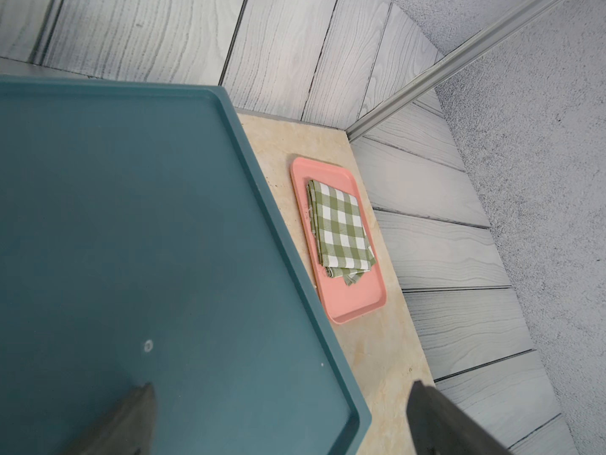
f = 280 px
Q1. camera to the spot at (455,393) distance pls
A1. 29.4 in

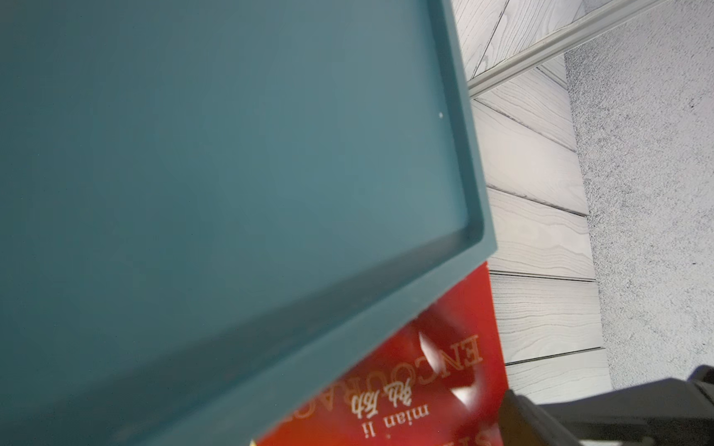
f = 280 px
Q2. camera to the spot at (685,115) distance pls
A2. 18.5 in

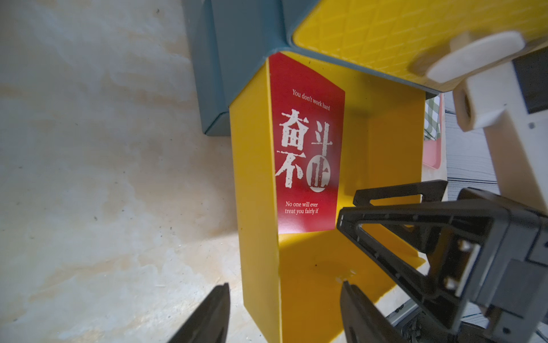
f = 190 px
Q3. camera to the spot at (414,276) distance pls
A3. 4.4 in

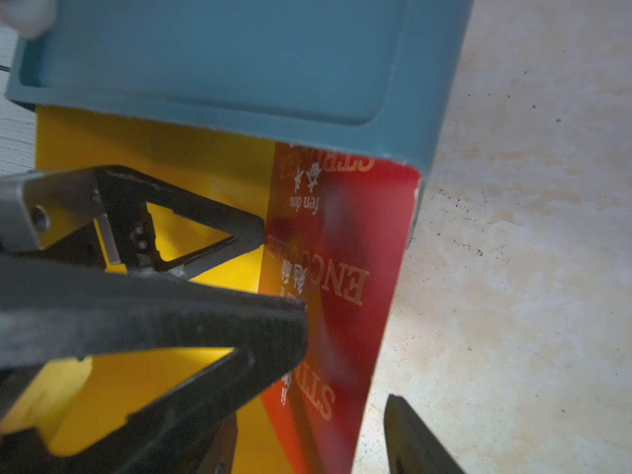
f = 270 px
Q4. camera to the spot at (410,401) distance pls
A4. 10.2 in

